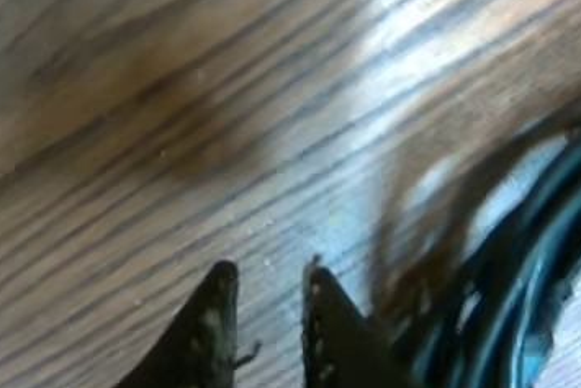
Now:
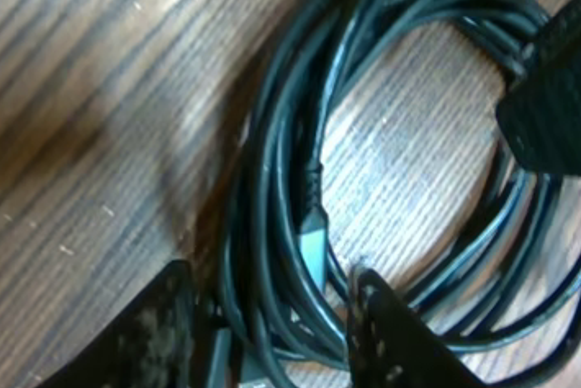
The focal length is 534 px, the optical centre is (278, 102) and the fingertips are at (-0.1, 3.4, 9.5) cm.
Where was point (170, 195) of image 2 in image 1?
[383, 247]
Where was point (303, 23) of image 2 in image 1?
out of view
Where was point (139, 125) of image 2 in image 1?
[379, 170]
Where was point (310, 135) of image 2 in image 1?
[573, 257]
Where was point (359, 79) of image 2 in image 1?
out of view
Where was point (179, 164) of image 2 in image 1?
[402, 220]
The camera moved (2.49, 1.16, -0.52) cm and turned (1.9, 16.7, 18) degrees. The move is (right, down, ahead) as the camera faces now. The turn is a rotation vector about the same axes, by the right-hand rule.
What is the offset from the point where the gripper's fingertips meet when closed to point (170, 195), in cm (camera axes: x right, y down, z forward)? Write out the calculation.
Match in image 1: (383, 247)
Lens distortion: small
Corrected for the turn = (383, 247) rotated by (-1.9, -16.7, -18) degrees = (270, 247)
Shift in x = 270 - 170 = 100 px
Pixels from centre = 270 - 278 = -8 px
Depth = (focal length * move right - pixels from centre * move ahead) / shift = (534 * 2.49 - (-8) * (-0.52)) / 100 = (1329.66 - 4.16) / 100 = 1325.5 / 100 = 13.3 cm
Right of the camera = (x - centre x) * depth / focal length = (170 - 278) * 13.3 / 534 = -2.7 cm
Down from the camera = (y - centre y) * depth / focal length = (195 - 102) * 13.3 / 534 = 2.3 cm
From the fingertips = (right, down, depth) - fingertips = (-2.7, 2.3, 13.3) - (-0.1, 3.4, 9.5) = (-2.6, -1.1, 3.8) cm
If I closed now, would that point be between the fingertips? no
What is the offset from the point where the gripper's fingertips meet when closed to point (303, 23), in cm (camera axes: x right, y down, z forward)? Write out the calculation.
Match in image 1: out of view, so can't triangulate
Depth by eye ≈ 13.4 cm
Right of the camera = (x - centre x) * depth / focal length = (303 - 278) * 13.4 / 534 = 0.6 cm
Down from the camera = (y - centre y) * depth / focal length = (23 - 102) * 13.4 / 534 = -2.0 cm
From the fingertips = (right, down, depth) - fingertips = (0.6, -2.0, 13.4) - (-0.1, 3.4, 9.5) = (0.7, -5.4, 3.9) cm
If I closed now, would that point be between the fingertips? no
